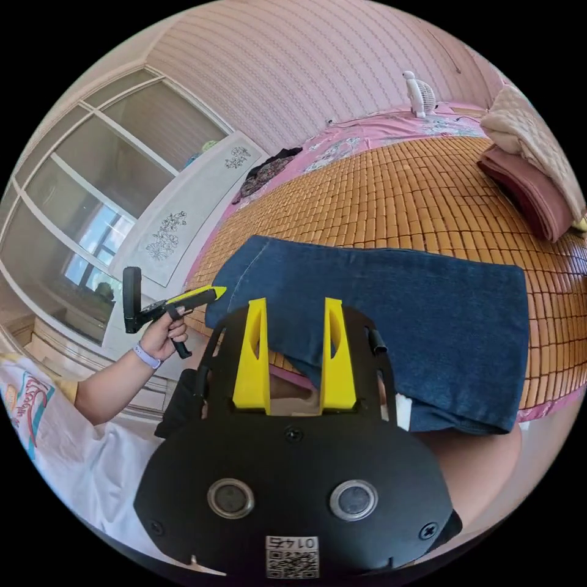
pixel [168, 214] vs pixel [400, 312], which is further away Pixel [168, 214]
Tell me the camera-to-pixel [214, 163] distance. 104.3 cm
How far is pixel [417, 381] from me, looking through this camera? 14.1 cm
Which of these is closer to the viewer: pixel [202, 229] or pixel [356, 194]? Pixel [356, 194]
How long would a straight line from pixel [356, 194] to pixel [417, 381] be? 42.9 cm
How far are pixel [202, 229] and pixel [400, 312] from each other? 127.2 cm
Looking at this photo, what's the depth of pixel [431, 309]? 16.2 cm
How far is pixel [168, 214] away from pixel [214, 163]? 59.7 cm
